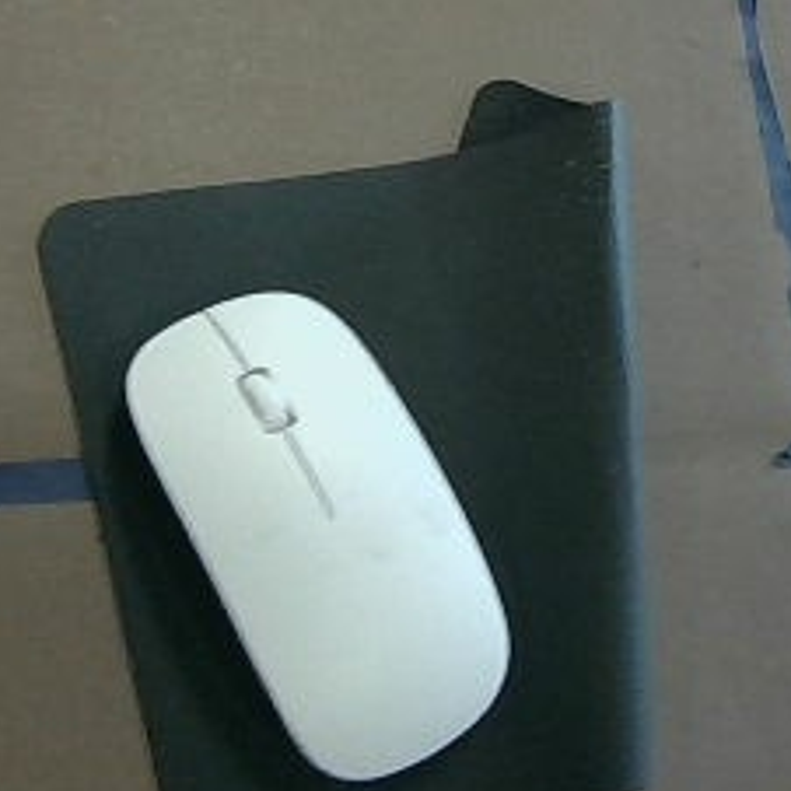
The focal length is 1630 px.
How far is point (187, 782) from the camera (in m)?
0.352
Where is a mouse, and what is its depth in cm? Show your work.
Position in the image: (316, 502)
Edges: (215, 306), (440, 749)
Size in pixels = sqrt((440 - 215)^2 + (749 - 306)^2) = 497 px
Physical size ≈ 11.1 cm
Distance = focal length * physical size / size in pixels = 1630 * 11.1 / 497 = 36.4 cm
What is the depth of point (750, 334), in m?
0.444
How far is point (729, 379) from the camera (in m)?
0.437
